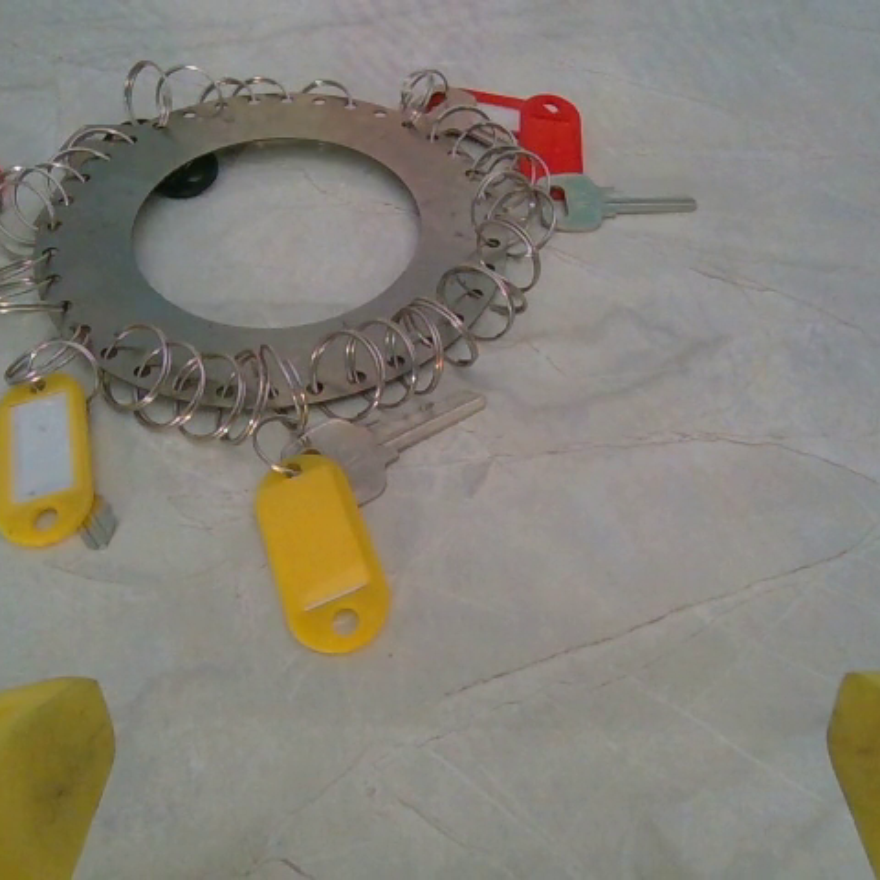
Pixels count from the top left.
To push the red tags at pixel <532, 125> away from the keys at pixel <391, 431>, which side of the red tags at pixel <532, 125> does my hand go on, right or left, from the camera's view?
left
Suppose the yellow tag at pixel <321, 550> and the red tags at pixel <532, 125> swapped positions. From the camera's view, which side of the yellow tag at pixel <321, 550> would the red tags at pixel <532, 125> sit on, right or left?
left
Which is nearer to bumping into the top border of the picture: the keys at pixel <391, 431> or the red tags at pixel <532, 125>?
the red tags
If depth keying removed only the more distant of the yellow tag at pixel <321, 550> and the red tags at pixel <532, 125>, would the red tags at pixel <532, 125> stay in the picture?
no
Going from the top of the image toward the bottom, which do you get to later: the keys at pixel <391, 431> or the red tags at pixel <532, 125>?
the keys
